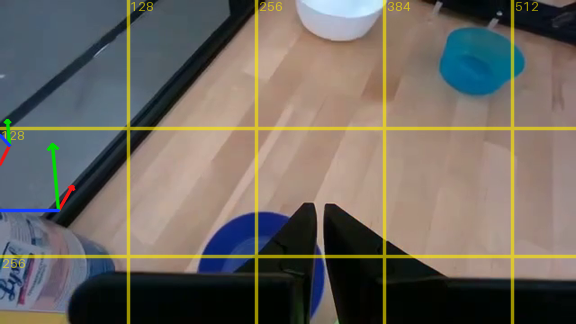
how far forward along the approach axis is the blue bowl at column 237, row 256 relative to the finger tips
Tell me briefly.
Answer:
About 6.7 inches along the axis.
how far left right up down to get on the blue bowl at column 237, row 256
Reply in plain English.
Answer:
2.7 inches left and 5.8 inches down to line up with the blue bowl at column 237, row 256.
